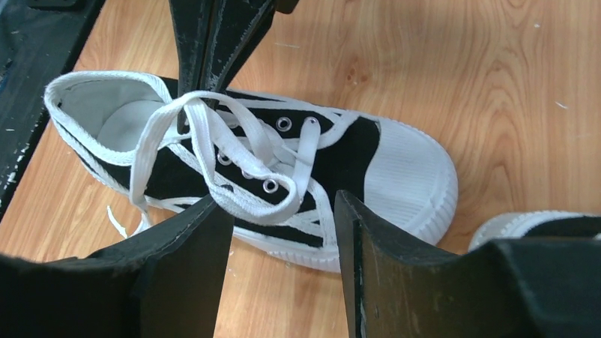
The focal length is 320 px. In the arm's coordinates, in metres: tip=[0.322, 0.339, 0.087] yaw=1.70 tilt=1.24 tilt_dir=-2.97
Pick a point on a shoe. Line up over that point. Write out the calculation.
Shoe: at (274, 151)
Spot straight below the gripper: (291, 204)
Gap right in the picture: about -0.009 m
Gap up in the picture: about 0.029 m
Picture right, in the arm's axes = (cos(yaw), sin(yaw)) = (cos(1.70), sin(1.70)) = (-0.129, 0.992)
Picture up, in the arm's axes = (-sin(yaw), cos(yaw)) = (-0.992, -0.129)
Move = gap right * picture right + gap up * picture up = -0.009 * (-0.129, 0.992) + 0.029 * (-0.992, -0.129) = (-0.028, -0.013) m
New position = tip + move = (0.322, 0.339) + (-0.028, -0.013) = (0.294, 0.326) m
Length of the move = sqrt((-0.028)^2 + (-0.013)^2) = 0.031 m
Lined up to begin with (within 0.02 m)? 0.031 >= 0.02, so no
